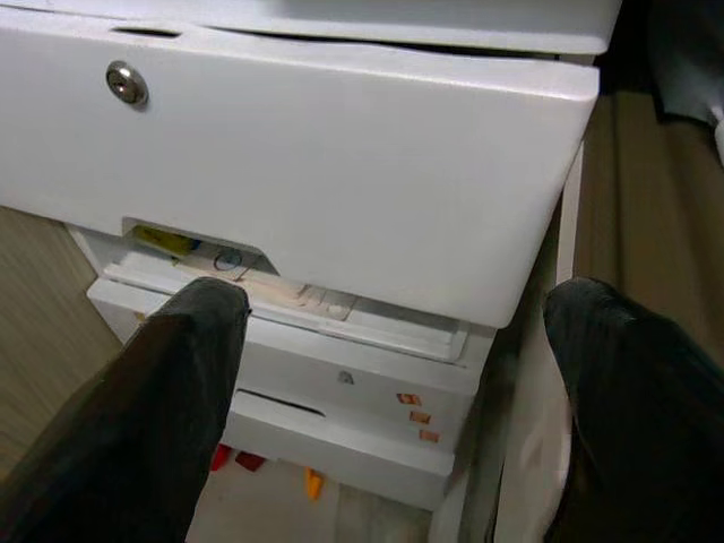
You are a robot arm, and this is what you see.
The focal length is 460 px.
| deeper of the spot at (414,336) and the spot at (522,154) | The spot at (414,336) |
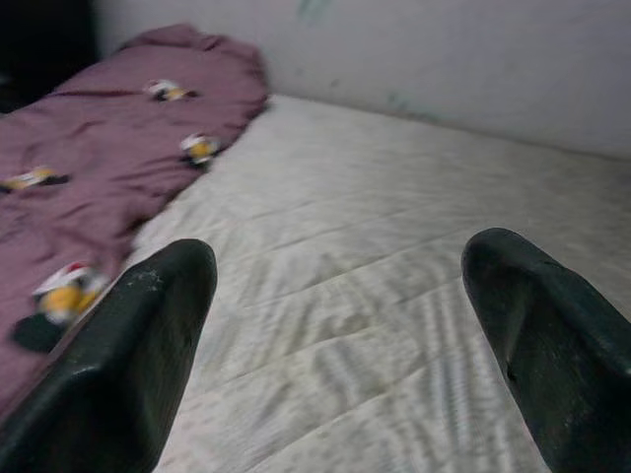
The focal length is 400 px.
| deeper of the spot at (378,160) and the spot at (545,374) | The spot at (378,160) |
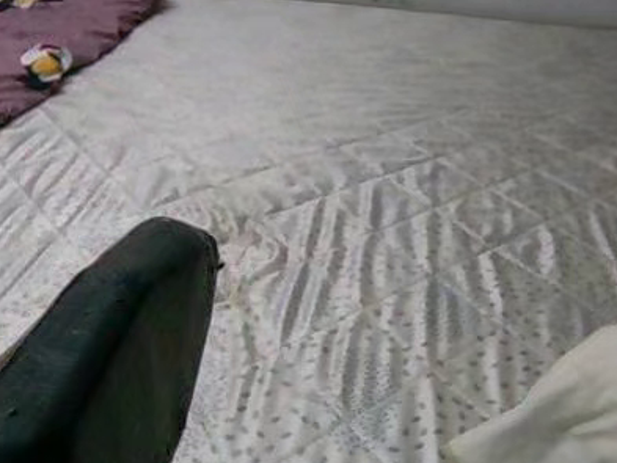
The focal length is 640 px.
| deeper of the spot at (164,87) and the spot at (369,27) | The spot at (369,27) |
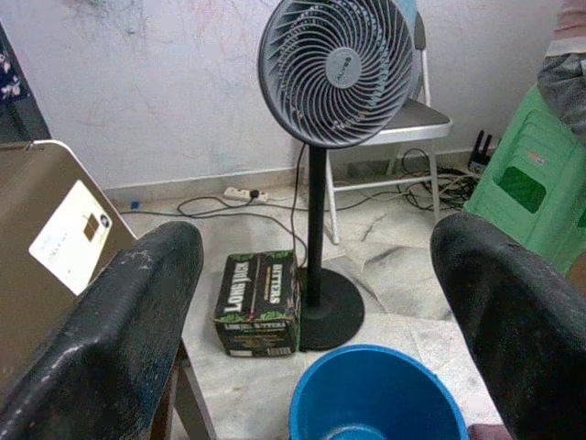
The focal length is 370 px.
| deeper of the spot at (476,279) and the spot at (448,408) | The spot at (448,408) |
